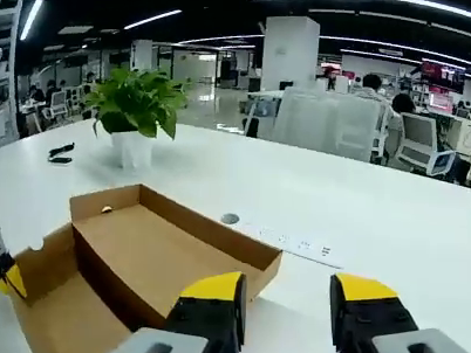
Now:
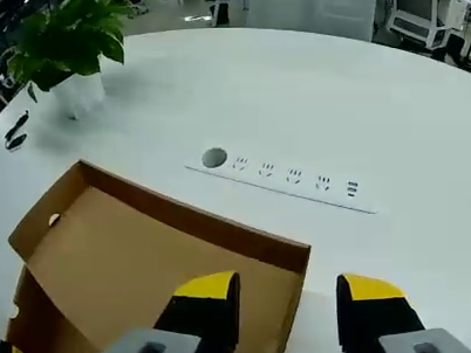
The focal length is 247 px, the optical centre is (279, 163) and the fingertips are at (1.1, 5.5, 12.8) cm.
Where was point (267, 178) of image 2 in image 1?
[265, 236]
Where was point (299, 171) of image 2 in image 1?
[288, 236]
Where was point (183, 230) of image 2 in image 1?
[208, 243]
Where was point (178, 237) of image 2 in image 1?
[203, 247]
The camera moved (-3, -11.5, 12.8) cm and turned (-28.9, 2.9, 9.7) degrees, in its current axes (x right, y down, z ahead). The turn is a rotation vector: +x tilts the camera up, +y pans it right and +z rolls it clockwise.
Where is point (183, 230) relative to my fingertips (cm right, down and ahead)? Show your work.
In image 1: (208, 243)
Lens distortion: large, but it mostly cancels out here
Corrected for the turn = (208, 243) rotated by (28.9, -2.9, -9.7) degrees = (201, 128)
Parallax in y = 128 - 230 = -102 px
Pixels from centre = 128 - 163 = -35 px
Depth = (focal length * move down - pixels from centre * move ahead) / parallax = (247 * (-11.5) - (-35) * 12.8) / (-102) = (-2840.5 - (-448)) / (-102) = -2392.5 / (-102) = 23.5 cm
Right of the camera ~ -9.9 cm
Down from the camera ~ 6.9 cm
Offset = (right, down, depth) - fingertips = (-9.9, 6.9, 23.5) - (1.1, 5.5, 12.8) = (-11.0, 1.4, 10.7) cm
Between the fingers? no
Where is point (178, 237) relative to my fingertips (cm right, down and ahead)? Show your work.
In image 1: (203, 247)
Lens distortion: large, but it mostly cancels out here
Corrected for the turn = (203, 247) rotated by (28.9, -2.9, -9.7) degrees = (198, 132)
Parallax in y = 132 - 237 = -105 px
Pixels from centre = 132 - 163 = -31 px
Depth = (focal length * move down - pixels from centre * move ahead) / parallax = (247 * (-11.5) - (-31) * 12.8) / (-105) = (-2840.5 - (-396.8)) / (-105) = -2443.7 / (-105) = 23.3 cm
Right of the camera ~ -10.4 cm
Down from the camera ~ 7.7 cm
Offset = (right, down, depth) - fingertips = (-10.4, 7.7, 23.3) - (1.1, 5.5, 12.8) = (-11.5, 2.2, 10.5) cm
Between the fingers? no
